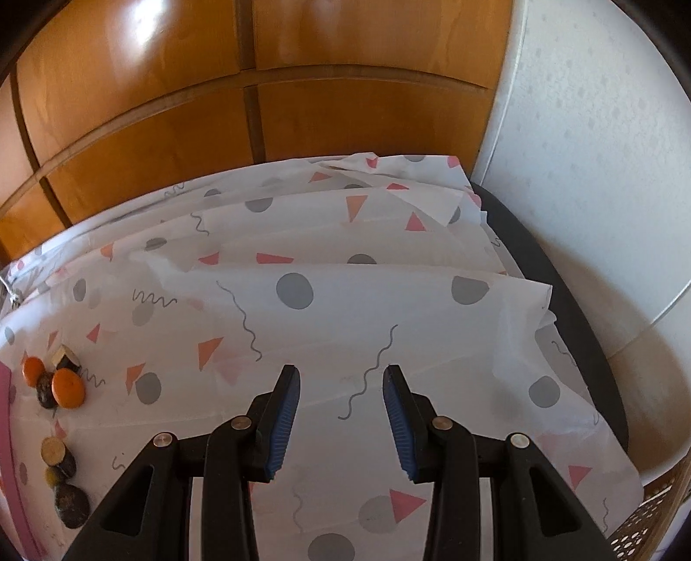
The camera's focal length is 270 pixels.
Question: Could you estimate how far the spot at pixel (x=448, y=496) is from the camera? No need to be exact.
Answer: 4 centimetres

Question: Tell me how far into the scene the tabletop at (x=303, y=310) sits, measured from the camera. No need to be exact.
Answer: 21 centimetres

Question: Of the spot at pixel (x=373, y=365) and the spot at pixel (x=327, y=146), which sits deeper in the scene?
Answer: the spot at pixel (x=327, y=146)

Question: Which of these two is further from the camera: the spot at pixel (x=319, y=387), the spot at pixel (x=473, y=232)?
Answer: the spot at pixel (x=473, y=232)

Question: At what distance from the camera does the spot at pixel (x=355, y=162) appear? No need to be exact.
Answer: 34 centimetres

